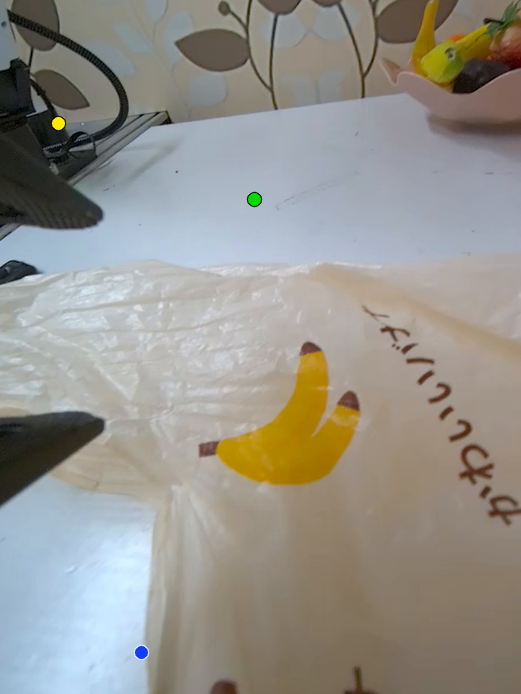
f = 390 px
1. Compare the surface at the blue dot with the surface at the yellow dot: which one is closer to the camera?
surface at the blue dot
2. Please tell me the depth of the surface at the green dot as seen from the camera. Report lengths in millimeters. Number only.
328
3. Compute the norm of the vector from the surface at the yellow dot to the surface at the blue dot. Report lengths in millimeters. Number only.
568
